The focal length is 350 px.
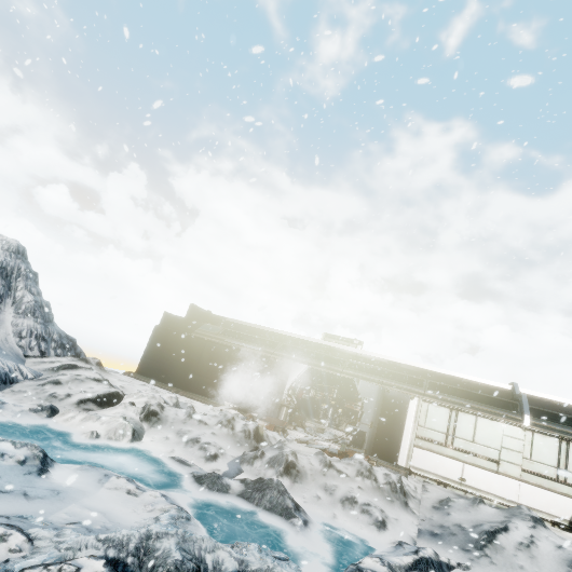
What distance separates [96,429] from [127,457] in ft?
4.01

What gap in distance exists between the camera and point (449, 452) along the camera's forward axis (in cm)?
1250

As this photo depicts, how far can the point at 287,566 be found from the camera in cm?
490

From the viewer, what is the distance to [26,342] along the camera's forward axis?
15927 millimetres

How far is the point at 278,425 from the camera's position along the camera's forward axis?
14568 mm

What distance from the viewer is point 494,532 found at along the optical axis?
830 cm

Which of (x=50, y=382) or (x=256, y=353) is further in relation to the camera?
(x=256, y=353)

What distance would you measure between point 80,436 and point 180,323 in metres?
10.8

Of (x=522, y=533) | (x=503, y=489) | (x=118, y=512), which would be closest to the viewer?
(x=118, y=512)

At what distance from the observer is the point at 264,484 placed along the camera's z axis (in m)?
8.46

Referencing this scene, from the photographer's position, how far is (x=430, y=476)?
1245 cm

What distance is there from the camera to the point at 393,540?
7971 mm

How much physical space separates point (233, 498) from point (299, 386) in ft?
26.0

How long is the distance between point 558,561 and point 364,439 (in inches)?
269

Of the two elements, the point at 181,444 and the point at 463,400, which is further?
the point at 463,400

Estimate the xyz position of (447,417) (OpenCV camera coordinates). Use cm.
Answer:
(632, 517, 1295)

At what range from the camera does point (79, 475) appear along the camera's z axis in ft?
23.4

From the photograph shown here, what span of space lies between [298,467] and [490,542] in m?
5.13

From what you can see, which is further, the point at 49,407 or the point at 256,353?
the point at 256,353

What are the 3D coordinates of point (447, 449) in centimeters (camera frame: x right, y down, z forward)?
(614, 625, 1256)

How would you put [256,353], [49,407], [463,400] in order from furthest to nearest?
1. [256,353]
2. [463,400]
3. [49,407]

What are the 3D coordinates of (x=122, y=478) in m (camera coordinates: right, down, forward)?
(-3.30, 3.97, 7.21)

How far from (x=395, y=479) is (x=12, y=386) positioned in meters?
12.8
